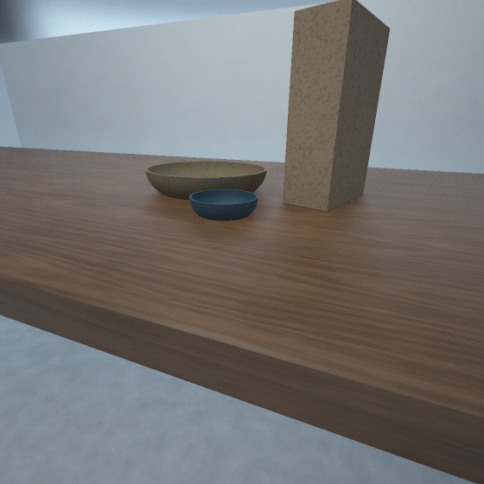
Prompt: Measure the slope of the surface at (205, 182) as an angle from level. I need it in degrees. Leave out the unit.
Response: 79

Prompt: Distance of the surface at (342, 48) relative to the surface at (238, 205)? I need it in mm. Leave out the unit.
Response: 144

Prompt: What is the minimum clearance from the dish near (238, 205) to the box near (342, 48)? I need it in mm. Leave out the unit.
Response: 39

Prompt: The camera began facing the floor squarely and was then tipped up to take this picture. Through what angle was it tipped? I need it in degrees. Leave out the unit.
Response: 69

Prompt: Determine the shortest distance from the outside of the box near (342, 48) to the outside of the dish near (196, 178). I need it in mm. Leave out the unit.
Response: 35

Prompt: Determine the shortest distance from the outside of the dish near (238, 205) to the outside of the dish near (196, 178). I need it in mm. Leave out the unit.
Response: 7

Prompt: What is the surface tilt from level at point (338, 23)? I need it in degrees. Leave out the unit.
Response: 90

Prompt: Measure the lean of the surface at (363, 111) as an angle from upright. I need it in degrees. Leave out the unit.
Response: 0

